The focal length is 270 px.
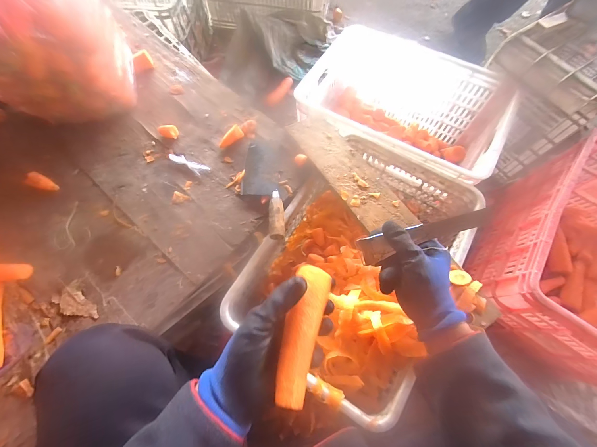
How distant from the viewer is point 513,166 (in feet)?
2.72

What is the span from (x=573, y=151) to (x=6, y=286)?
48.58 inches

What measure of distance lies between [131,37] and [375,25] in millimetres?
1109

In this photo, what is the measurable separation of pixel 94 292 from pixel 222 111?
18.41 inches

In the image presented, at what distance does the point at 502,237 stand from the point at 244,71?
1.04 meters

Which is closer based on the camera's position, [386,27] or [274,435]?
[274,435]

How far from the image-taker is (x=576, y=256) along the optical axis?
0.80 metres

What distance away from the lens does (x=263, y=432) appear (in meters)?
0.65

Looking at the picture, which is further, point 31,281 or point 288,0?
point 288,0

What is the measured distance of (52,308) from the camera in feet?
1.58

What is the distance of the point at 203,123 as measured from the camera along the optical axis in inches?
25.16

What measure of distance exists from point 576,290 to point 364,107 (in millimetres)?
858

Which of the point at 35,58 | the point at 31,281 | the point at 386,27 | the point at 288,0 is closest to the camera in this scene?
the point at 35,58

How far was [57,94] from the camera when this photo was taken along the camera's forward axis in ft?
1.62

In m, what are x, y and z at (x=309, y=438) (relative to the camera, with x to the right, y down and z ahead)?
(0.026, 0.502, 0.629)

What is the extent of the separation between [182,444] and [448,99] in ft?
3.28

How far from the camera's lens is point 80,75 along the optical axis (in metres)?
0.48

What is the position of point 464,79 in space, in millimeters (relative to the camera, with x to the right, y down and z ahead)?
(464, -405, 753)

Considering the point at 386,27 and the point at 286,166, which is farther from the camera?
the point at 386,27

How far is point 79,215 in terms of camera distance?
54.3 centimetres

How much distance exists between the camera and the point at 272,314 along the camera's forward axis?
0.27 meters

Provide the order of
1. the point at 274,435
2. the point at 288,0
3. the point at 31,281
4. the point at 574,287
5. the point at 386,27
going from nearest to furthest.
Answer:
the point at 31,281 → the point at 274,435 → the point at 574,287 → the point at 288,0 → the point at 386,27

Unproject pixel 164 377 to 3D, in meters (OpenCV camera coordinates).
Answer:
(-0.187, 0.214, 0.375)
